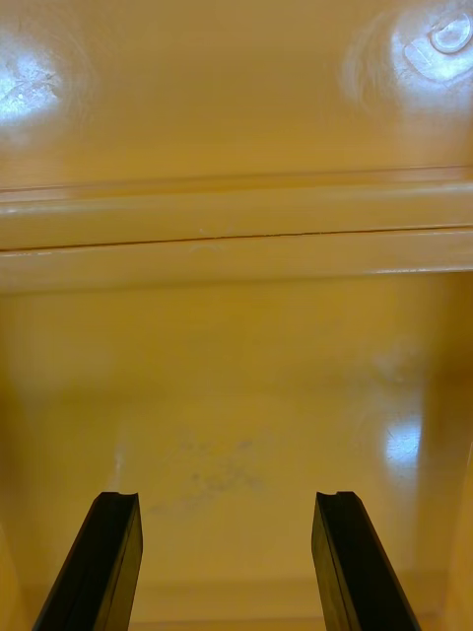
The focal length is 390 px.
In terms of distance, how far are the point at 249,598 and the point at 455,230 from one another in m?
0.28

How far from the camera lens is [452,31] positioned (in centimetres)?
16.7

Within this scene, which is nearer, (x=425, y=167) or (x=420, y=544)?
(x=425, y=167)

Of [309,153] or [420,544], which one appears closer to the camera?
[309,153]

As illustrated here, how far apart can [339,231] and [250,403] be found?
0.410ft

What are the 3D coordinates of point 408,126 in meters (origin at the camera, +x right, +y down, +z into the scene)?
(0.084, -0.088, 0.179)

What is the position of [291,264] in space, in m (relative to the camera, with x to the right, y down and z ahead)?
(0.022, -0.018, 0.136)

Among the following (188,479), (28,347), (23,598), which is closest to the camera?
(28,347)

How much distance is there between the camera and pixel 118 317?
0.21 m

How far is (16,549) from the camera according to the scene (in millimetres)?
260

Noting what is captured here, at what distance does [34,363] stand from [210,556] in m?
0.17

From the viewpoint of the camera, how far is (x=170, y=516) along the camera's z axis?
0.25 metres

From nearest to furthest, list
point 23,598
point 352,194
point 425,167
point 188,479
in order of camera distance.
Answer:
1. point 352,194
2. point 425,167
3. point 188,479
4. point 23,598

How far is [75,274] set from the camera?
0.14m

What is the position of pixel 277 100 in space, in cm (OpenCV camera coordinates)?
(2.2, -9.7, 17.5)

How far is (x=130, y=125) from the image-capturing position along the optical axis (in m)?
0.18

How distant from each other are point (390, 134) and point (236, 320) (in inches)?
4.59

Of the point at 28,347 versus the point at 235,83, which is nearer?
the point at 235,83

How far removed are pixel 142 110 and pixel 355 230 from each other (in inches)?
4.43

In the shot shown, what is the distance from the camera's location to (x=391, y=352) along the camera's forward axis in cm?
21.6

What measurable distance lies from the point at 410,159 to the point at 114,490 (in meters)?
0.25

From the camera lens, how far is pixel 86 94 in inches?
6.82

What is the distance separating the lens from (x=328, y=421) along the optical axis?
0.755 ft
